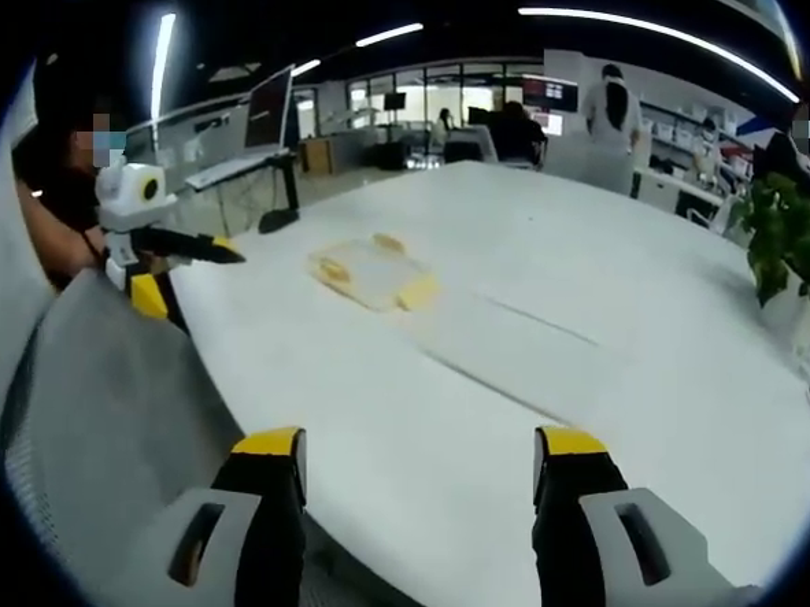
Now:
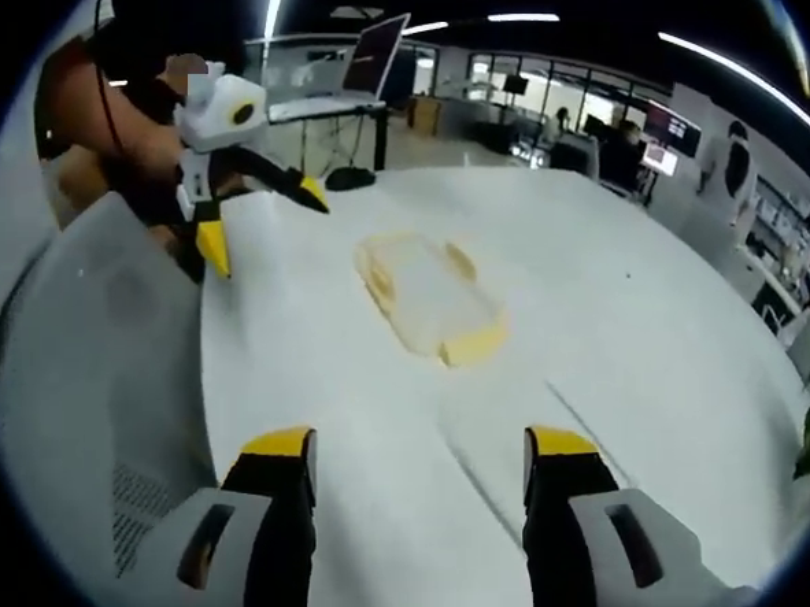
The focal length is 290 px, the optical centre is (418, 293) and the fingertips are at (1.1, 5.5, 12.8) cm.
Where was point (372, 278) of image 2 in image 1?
[325, 274]
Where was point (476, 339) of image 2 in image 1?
[422, 288]
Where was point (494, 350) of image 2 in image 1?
[436, 291]
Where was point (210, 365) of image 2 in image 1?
[221, 380]
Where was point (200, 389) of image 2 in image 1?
[226, 408]
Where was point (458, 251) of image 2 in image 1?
[384, 237]
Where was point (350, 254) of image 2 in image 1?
[301, 266]
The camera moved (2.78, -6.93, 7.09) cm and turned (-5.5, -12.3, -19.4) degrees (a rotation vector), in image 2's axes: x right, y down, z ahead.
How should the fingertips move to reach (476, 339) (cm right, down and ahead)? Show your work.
Same point in image 1: (422, 288)
Lens distortion: small
Without the rotation = (422, 288) rotated by (5.5, 12.3, 19.4) degrees = (491, 272)
Shift in y = 272 - 339 = -67 px
Pixels from centre = 272 - 293 = -21 px
Depth = (focal length * move down - pixels from centre * move ahead) / shift = (290 * (-6.93) - (-21) * 7.09) / (-67) = (-2009.7 - (-148.89)) / (-67) = -1860.81 / (-67) = 27.8 cm
Right of the camera: about 5.7 cm
Down from the camera: about 4.5 cm
From the fingertips = (right, down, depth) - fingertips = (5.7, 4.5, 27.8) - (1.1, 5.5, 12.8) = (4.6, -1.0, 15.0) cm
Between the fingers? no
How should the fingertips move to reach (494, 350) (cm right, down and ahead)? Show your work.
Same point in image 1: (436, 291)
Lens distortion: small
Without the rotation = (436, 291) rotated by (5.5, 12.3, 19.4) degrees = (504, 280)
Shift in y = 280 - 350 = -70 px
Pixels from centre = 280 - 293 = -13 px
Depth = (focal length * move down - pixels from centre * move ahead) / shift = (290 * (-6.93) - (-13) * 7.09) / (-70) = (-2009.7 - (-92.17)) / (-70) = -1917.53 / (-70) = 27.4 cm
Right of the camera: about 7.4 cm
Down from the camera: about 5.6 cm
From the fingertips = (right, down, depth) - fingertips = (7.4, 5.6, 27.4) - (1.1, 5.5, 12.8) = (6.3, 0.1, 14.6) cm
Between the fingers? no
